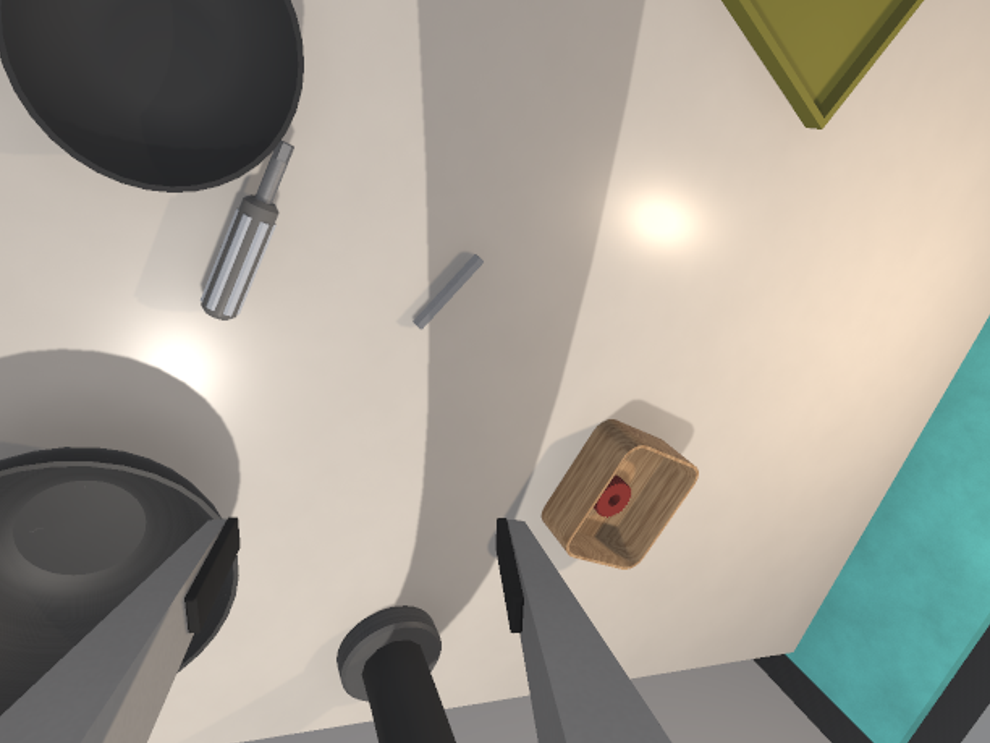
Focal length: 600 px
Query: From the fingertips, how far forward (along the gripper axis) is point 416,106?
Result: Approximately 29 centimeters.
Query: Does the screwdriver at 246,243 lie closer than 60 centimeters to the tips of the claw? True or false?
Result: True.
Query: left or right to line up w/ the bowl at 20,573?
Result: Left.
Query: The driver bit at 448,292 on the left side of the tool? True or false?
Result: False.
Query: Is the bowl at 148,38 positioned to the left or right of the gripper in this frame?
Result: Left.
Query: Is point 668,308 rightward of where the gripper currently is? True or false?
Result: True.
